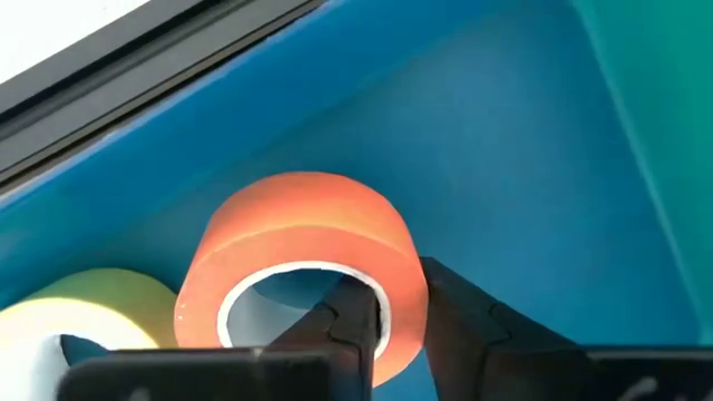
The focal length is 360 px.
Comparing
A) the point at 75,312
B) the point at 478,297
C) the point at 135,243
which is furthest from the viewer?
the point at 135,243

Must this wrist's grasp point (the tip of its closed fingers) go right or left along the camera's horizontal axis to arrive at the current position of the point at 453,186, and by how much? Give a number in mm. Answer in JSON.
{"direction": "right", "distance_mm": 23}

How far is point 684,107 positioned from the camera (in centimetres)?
12.0

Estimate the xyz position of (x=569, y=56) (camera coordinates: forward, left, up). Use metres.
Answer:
(0.122, -0.072, 0.051)

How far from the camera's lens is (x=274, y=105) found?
11.0 cm

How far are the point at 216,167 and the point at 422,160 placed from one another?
7.0 centimetres

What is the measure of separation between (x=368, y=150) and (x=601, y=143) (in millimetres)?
84

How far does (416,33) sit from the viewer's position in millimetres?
113

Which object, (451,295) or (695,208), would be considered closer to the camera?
(451,295)

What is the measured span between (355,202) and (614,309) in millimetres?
123

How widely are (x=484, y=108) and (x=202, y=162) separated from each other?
0.314ft

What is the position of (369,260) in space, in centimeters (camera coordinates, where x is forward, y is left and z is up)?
(8.1, -0.2, -1.2)

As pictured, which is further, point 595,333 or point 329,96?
point 595,333

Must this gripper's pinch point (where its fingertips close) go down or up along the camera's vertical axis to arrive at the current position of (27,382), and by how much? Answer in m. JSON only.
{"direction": "down", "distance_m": 0.035}

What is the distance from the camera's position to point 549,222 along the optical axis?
13.3 centimetres

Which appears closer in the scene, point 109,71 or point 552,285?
point 109,71

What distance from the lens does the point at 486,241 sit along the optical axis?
0.436 feet

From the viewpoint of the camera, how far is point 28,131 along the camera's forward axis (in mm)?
119

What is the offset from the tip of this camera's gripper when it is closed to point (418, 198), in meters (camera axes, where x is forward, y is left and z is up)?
(0.019, -0.011, 0.021)

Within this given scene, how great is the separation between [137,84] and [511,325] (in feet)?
0.42

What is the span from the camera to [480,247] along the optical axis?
0.13 m

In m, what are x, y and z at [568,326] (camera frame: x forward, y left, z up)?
(0.143, -0.084, -0.049)

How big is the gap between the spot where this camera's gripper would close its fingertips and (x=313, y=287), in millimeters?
29

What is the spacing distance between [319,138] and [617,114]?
106 millimetres

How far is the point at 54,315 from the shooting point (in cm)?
10.2

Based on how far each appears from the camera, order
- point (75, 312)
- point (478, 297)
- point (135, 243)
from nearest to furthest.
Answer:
point (478, 297)
point (75, 312)
point (135, 243)

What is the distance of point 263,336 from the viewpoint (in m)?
0.10
